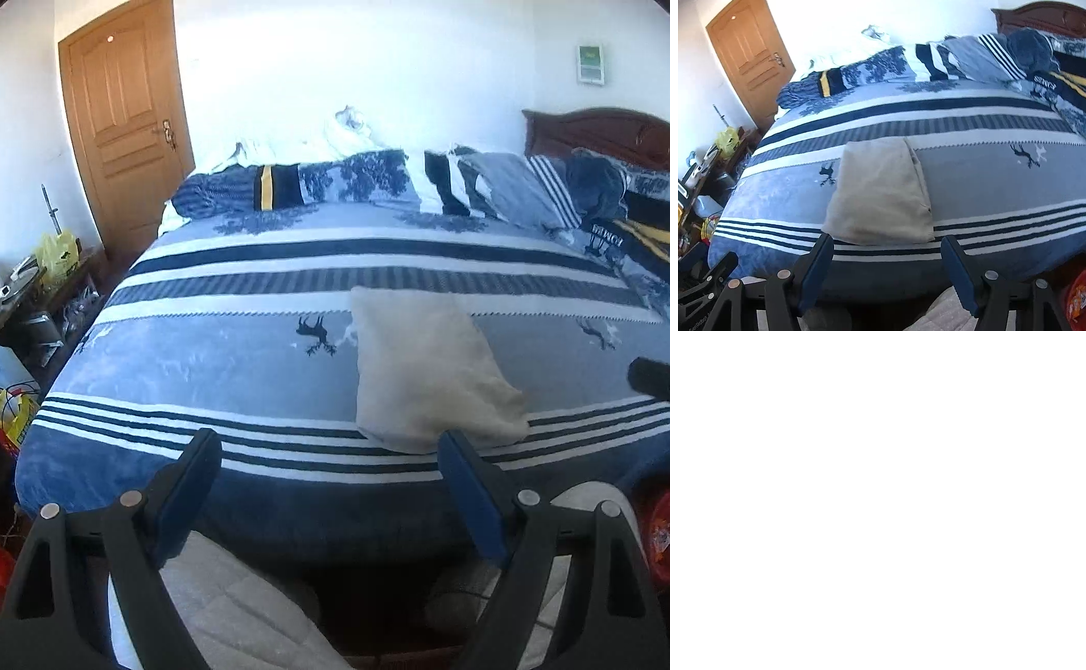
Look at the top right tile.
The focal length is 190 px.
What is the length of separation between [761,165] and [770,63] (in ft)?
5.897

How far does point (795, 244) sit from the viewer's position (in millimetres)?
383

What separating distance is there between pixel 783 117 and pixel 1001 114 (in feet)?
4.024

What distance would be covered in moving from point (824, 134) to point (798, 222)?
40.6 cm

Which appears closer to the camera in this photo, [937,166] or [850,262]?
[850,262]

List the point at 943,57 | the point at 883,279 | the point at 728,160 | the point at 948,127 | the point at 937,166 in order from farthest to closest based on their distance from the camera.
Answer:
the point at 728,160
the point at 943,57
the point at 948,127
the point at 937,166
the point at 883,279

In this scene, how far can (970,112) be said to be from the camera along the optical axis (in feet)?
2.040

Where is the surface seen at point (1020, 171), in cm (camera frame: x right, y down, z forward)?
(35.6, 0.6, 38.6)

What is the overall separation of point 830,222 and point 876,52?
3.907 ft

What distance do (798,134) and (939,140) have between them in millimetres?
627

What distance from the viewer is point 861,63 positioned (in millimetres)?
1043

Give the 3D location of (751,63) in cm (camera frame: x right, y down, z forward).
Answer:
(-161.1, -132.7, 165.3)

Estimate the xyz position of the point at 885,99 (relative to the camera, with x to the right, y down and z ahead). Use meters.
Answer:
(0.012, -0.307, 0.837)

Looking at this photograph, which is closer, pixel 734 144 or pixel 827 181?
pixel 827 181

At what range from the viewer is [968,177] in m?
0.417

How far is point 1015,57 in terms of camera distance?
60.8cm

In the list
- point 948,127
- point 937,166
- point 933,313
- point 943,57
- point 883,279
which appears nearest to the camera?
point 933,313

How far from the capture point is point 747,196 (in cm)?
57.9

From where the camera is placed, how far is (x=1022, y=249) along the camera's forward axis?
262 mm

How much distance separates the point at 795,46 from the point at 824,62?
31.58 inches

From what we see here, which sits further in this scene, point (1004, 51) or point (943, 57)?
point (943, 57)

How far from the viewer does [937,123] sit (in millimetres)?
608

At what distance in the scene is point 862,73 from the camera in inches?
40.89
